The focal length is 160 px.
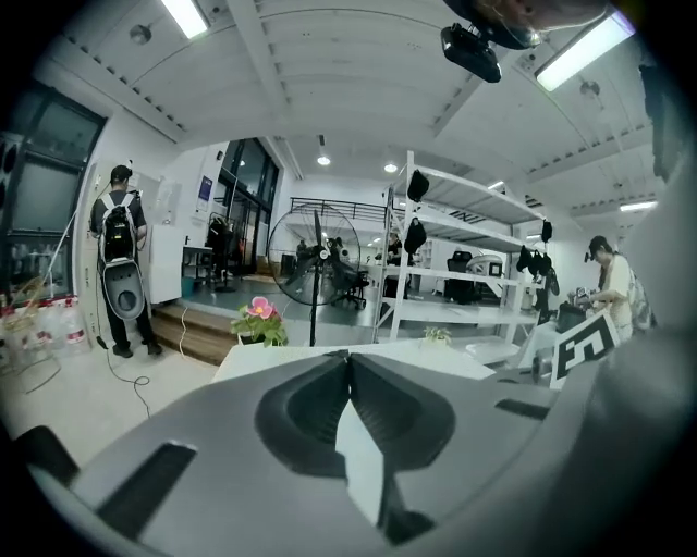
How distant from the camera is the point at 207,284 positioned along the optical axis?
2.708 meters

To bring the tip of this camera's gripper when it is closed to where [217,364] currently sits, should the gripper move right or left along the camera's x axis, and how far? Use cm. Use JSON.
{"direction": "left", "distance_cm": 114.4}

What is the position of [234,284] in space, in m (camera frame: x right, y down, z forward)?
(-2.469, 0.211, 3.186)

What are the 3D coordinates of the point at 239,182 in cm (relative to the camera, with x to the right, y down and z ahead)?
(-294.3, -252.2, 363.7)

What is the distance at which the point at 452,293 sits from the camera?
92.94 inches

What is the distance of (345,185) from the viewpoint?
686.9 centimetres

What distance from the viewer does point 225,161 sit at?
3079 millimetres

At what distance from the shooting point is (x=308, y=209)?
1124 mm

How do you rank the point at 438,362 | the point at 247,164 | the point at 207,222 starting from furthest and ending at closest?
the point at 247,164
the point at 207,222
the point at 438,362

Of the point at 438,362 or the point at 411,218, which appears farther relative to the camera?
the point at 411,218

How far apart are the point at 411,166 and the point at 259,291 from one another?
3.204 m

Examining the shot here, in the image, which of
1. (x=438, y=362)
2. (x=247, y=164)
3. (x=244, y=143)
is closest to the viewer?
(x=438, y=362)

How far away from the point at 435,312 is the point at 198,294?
10.578ft

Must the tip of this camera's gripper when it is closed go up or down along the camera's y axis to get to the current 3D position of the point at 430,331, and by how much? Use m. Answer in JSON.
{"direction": "down", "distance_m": 0.141}

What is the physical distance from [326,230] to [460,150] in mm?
2192

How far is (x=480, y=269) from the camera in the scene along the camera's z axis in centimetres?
142.1

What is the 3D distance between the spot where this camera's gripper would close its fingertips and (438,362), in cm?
45.1

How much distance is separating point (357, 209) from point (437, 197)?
5786 mm

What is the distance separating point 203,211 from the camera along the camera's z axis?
7.995 feet

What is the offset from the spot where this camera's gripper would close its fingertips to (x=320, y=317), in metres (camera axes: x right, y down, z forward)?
(-0.349, 0.484, 1.924)

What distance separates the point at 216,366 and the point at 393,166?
758.1cm

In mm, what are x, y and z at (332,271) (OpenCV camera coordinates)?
(-121, -28, 1330)

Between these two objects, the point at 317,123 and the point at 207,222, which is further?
the point at 207,222

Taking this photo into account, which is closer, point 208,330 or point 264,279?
point 208,330

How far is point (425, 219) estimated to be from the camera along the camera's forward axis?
3.817 ft

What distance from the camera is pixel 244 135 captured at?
159.5cm

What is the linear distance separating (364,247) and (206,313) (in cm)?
604.4
